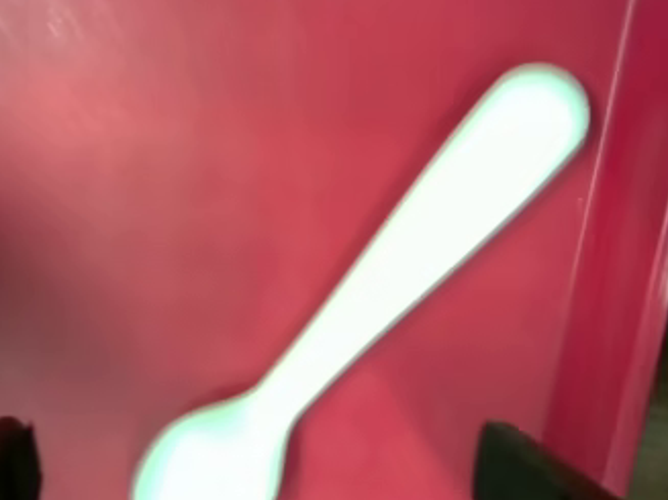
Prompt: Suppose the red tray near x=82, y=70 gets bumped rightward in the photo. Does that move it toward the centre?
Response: Yes.

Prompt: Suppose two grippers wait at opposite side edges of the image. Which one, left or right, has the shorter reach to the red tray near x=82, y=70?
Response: Left.

